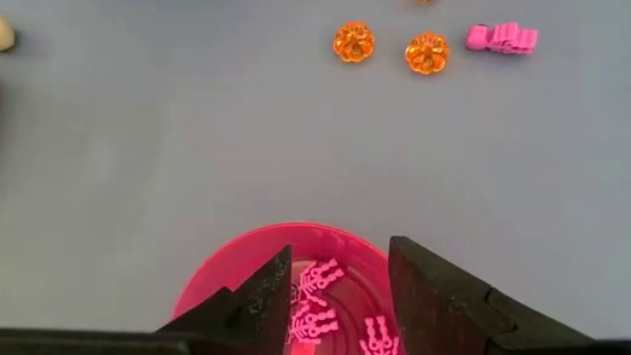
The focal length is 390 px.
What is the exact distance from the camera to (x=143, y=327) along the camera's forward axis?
8.43 inches

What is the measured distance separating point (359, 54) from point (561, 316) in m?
0.175

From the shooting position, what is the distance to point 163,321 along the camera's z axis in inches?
8.41

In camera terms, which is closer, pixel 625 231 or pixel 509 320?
pixel 509 320

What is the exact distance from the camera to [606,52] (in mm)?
225

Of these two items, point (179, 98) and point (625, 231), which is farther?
point (179, 98)

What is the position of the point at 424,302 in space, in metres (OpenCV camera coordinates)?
(0.022, 0.026, 0.081)

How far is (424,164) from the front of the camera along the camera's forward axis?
220 mm

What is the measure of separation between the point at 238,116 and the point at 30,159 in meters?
0.140

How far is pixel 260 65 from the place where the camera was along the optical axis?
0.241m

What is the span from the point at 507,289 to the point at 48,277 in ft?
0.852

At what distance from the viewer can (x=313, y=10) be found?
0.246 metres

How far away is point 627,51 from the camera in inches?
8.81

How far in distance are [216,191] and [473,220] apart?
14.3 cm

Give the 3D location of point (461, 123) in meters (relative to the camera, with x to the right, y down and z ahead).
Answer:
(0.081, -0.030, 0.223)

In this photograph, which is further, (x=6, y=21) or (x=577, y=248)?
(x=6, y=21)

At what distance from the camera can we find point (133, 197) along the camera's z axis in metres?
0.230

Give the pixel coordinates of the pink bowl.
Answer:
[207, 290]
